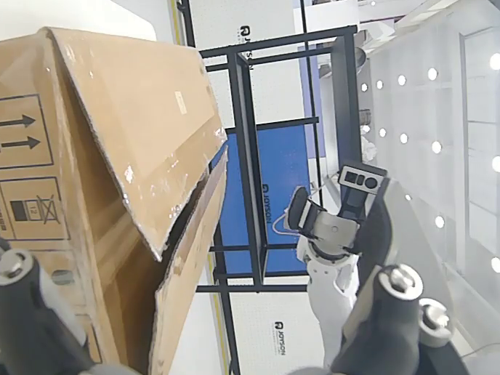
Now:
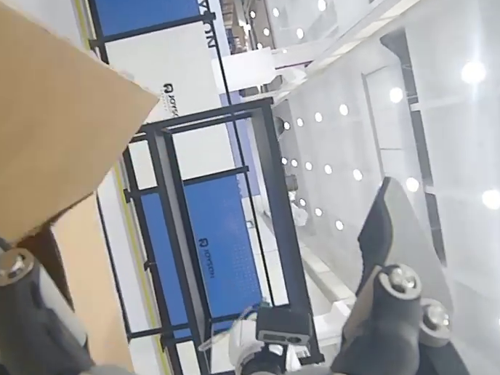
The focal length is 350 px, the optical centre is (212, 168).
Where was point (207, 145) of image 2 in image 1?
[278, 95]
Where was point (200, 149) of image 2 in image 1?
[271, 98]
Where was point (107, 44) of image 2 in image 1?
out of view
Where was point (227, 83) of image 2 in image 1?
[307, 32]
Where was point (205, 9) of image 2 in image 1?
out of view
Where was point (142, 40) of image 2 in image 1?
out of view
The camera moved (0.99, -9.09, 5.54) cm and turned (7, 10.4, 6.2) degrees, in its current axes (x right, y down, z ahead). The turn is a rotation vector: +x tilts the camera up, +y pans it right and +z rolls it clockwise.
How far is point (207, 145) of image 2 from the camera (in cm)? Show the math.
Same point in image 1: (278, 95)
Lens distortion: small
With the camera's turn undone = (278, 95) rotated by (-7, -10.4, -6.2) degrees = (207, 136)
Disparity in y = 136 − 145 = -9 px, too small to triangulate
Estimated depth ≈ 313.6 cm
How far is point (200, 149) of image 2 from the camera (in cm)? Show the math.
Same point in image 1: (271, 98)
Lens distortion: small
With the camera's turn undone = (271, 98) rotated by (-7, -10.4, -6.2) degrees = (201, 140)
Disparity in y = 140 − 149 = -9 px, too small to triangulate
Estimated depth ≈ 313.7 cm
